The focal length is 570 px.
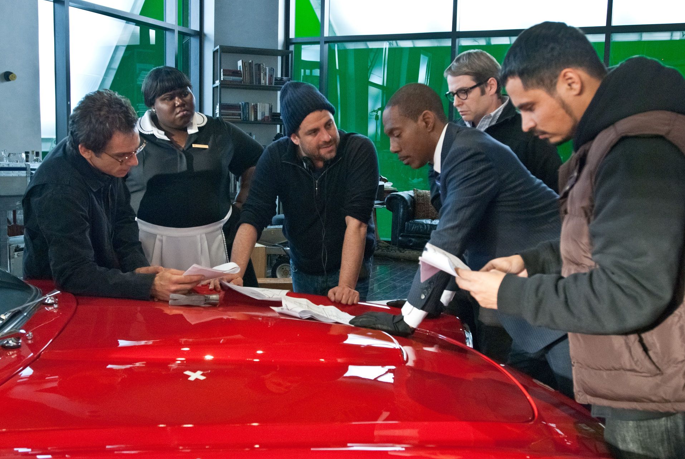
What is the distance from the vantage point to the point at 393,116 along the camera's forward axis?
2.16 metres

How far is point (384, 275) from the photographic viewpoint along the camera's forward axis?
7283 millimetres

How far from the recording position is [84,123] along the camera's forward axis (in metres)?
2.09

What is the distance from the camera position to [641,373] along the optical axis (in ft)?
3.56

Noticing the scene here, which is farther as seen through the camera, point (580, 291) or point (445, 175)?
point (445, 175)

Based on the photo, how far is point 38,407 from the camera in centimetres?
119

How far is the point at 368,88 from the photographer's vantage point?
9.70 metres

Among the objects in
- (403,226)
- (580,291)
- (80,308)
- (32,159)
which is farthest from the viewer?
(403,226)

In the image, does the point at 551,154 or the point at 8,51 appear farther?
the point at 8,51

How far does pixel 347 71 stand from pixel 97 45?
3.93 meters

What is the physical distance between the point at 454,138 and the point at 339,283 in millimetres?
940

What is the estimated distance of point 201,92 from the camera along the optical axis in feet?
31.1

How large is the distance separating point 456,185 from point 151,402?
4.00 ft

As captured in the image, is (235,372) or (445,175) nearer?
(235,372)

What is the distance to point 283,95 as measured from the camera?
264cm

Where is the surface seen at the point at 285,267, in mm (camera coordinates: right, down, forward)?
(-636, 420, 6362)

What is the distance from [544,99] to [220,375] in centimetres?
99

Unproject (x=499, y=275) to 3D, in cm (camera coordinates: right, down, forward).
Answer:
(33, 10, 120)

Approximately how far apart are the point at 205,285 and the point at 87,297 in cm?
45

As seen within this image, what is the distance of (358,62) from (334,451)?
9.18 metres

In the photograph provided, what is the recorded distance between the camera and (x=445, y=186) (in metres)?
2.07

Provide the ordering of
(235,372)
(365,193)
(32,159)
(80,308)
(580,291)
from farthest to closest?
(32,159) → (365,193) → (80,308) → (235,372) → (580,291)

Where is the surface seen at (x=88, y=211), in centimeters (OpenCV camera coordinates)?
(-96, -7, 215)
